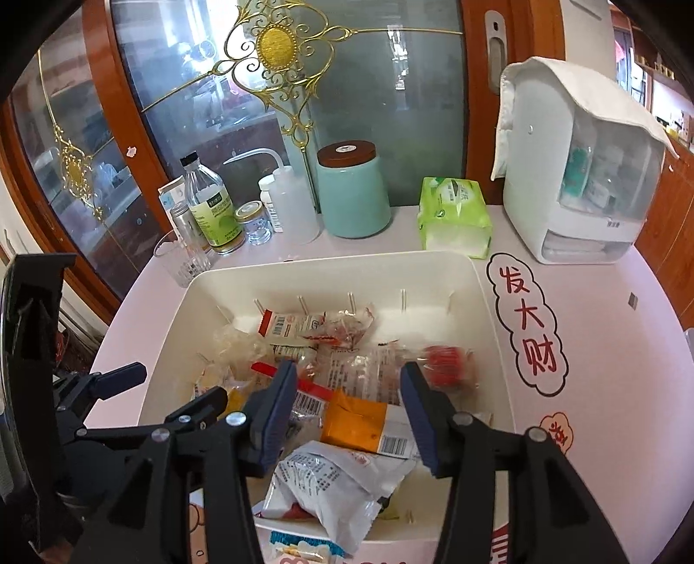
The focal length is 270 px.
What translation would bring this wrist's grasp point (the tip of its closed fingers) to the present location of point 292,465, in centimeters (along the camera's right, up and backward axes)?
(-3.9, -7.6, -2.2)

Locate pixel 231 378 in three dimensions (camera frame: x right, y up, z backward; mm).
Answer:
(-112, -78, -231)

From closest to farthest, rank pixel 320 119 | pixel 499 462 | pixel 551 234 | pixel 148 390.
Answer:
pixel 499 462
pixel 148 390
pixel 551 234
pixel 320 119

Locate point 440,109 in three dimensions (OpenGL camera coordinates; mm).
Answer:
(156, 320, -345)

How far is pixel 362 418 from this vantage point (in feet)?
0.59

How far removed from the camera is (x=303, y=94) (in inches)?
13.11

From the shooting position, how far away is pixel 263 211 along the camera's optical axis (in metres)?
0.42

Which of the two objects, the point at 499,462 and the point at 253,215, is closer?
the point at 499,462

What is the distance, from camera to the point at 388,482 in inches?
5.76

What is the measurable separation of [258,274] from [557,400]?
1.197 ft

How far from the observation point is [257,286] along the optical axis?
29.9 centimetres

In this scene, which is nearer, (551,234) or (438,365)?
(438,365)

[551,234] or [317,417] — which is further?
[551,234]

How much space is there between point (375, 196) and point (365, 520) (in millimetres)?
378

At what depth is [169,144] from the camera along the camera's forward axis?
0.38m

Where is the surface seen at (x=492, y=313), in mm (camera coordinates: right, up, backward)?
(178, -18, -292)

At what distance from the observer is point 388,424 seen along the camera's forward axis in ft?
0.58

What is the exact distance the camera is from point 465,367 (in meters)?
0.21

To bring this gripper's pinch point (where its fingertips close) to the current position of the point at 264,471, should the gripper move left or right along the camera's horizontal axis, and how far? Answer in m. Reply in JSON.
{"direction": "left", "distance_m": 0.026}

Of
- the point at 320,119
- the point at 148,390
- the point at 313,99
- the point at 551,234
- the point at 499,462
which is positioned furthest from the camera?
the point at 320,119

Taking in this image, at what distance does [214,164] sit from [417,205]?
1.361 feet

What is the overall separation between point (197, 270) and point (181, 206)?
125 millimetres

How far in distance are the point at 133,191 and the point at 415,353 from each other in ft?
5.49

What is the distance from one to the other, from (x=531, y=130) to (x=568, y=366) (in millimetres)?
299

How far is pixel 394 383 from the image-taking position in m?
0.21

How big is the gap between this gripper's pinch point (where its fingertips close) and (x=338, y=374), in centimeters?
10.8

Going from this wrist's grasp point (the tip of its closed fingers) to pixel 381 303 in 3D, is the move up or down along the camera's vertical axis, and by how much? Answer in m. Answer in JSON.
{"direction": "up", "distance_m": 0.031}
